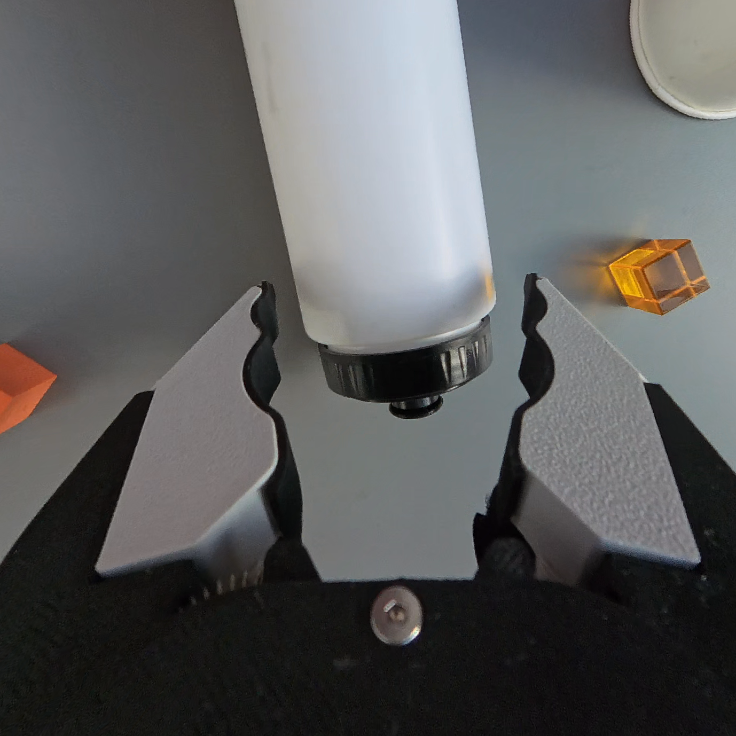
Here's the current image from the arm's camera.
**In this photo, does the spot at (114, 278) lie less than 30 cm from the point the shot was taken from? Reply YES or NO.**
YES

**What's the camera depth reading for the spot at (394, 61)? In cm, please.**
approximately 10.8 cm

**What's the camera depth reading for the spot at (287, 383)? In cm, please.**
approximately 21.1 cm

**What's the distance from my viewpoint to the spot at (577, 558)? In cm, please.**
approximately 6.6 cm

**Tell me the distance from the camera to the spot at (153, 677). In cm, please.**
approximately 5.2 cm

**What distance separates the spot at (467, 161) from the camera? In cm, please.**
approximately 12.6 cm

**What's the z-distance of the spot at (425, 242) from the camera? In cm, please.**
approximately 12.4 cm

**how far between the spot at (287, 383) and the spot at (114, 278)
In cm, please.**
approximately 8.9 cm

